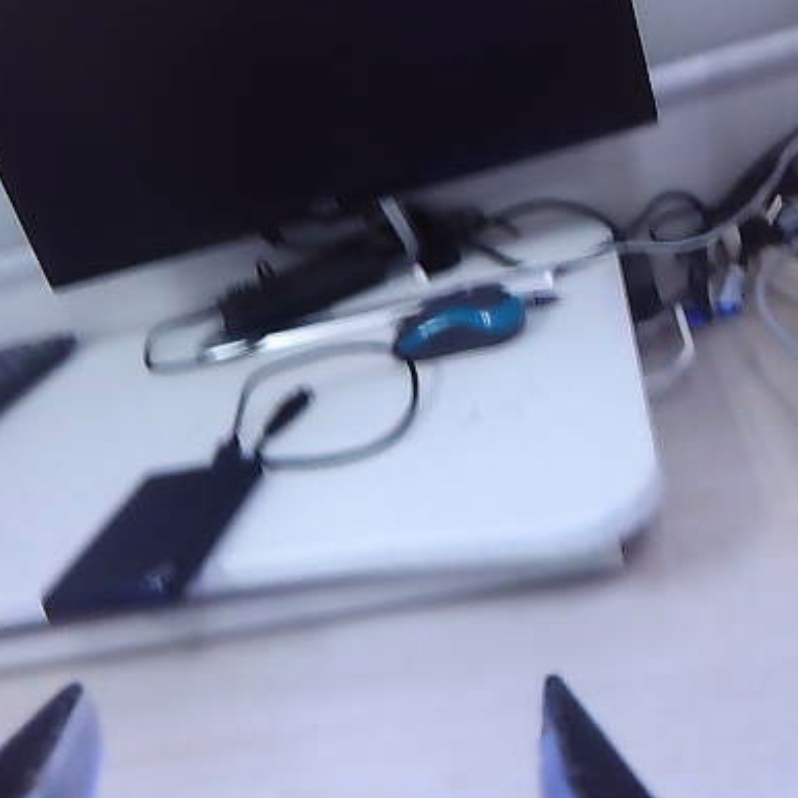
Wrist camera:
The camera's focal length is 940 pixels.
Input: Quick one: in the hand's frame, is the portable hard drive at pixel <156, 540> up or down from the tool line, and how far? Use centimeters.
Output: down by 28.2
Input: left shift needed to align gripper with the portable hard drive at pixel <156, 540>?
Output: yes
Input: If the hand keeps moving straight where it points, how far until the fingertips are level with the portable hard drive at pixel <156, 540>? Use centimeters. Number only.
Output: 30.5
